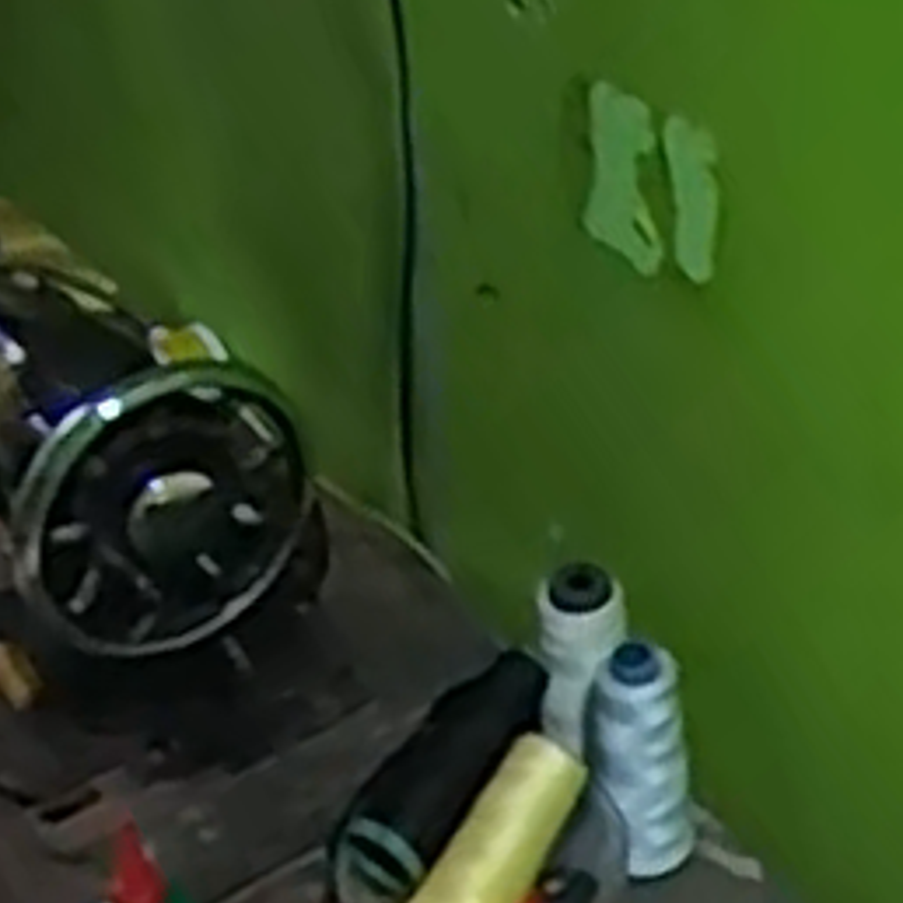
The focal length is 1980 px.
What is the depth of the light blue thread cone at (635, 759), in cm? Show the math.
Endpoints: (629, 638), (658, 880)
True size ≈ 10.9 cm
Apparent size = √((658 - 629)² + (880 - 638)²) = 244 px
Distance from the camera = focal length · true size / apparent size = 1980 · 10.9 / 244 = 88.5 cm
